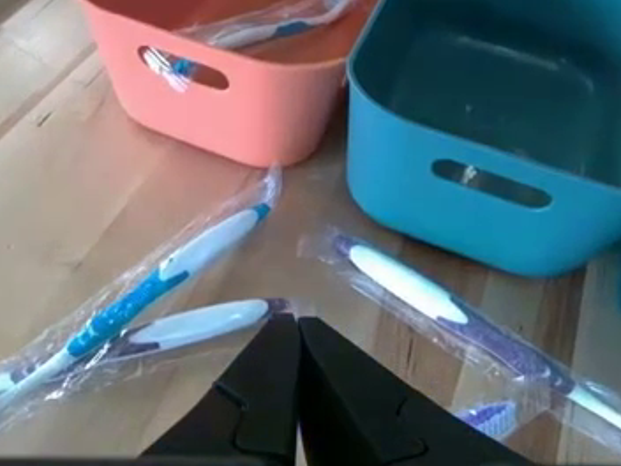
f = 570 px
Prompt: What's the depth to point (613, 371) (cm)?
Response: 26.8 cm.

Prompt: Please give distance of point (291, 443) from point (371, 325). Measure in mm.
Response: 208 mm.

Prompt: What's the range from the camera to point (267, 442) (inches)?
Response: 2.4 in.

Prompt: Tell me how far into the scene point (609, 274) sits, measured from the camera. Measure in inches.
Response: 11.9 in.

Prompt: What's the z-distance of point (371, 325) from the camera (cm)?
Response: 26.7 cm.

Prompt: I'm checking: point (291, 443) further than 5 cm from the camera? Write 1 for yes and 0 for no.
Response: 1

